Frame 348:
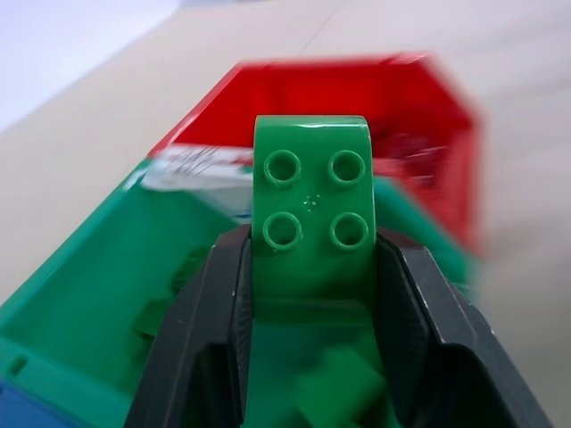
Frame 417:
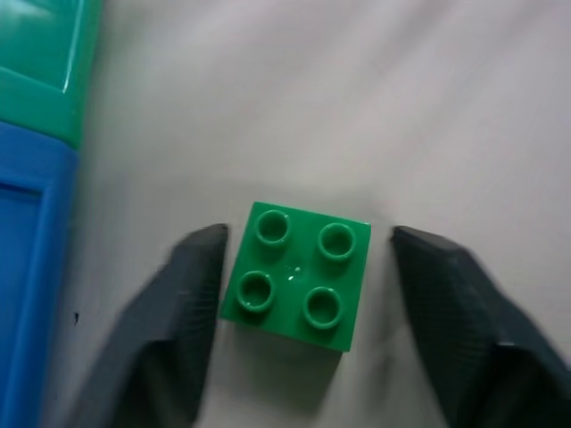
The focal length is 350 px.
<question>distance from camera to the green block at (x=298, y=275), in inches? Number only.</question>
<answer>3.5</answer>
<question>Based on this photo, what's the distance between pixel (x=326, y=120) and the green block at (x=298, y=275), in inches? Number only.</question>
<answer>2.3</answer>
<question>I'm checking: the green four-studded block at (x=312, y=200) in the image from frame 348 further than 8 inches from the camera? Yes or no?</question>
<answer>no</answer>
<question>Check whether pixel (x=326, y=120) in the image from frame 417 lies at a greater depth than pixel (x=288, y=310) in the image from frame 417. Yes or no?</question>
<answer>yes</answer>
